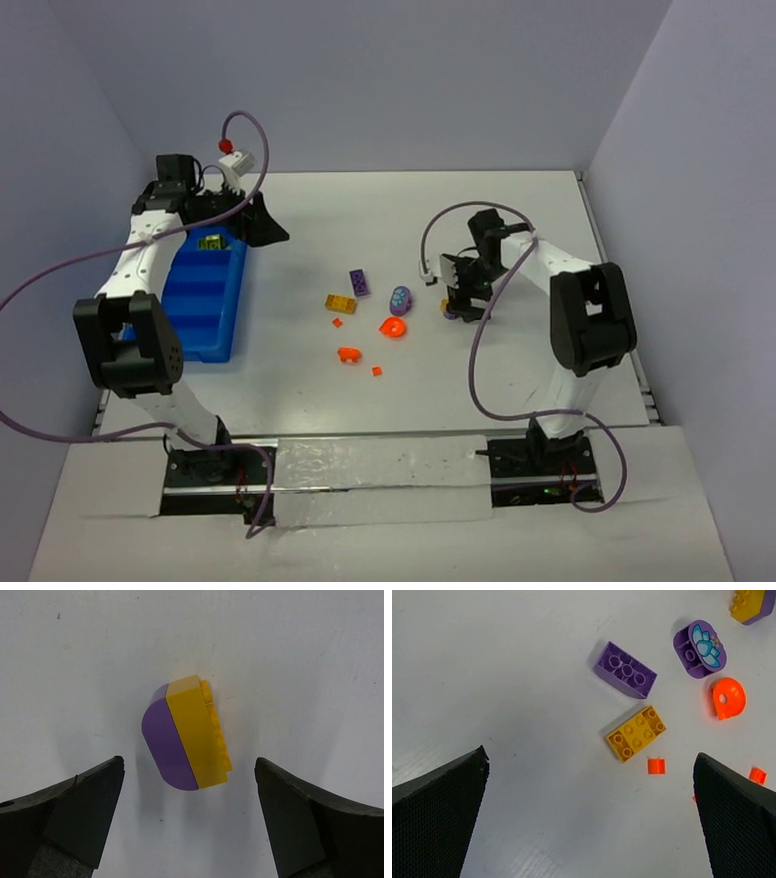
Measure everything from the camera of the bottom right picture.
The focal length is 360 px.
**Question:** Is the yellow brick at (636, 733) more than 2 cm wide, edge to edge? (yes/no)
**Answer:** yes

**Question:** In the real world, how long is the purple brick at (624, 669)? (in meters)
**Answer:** roughly 0.062 m

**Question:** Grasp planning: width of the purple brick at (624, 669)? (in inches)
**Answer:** roughly 1.4 in

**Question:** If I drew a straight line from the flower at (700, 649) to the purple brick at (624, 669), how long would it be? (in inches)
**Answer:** roughly 3.6 in

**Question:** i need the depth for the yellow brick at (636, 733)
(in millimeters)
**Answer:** roughly 363 mm

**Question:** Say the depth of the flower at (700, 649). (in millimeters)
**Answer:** roughly 398 mm

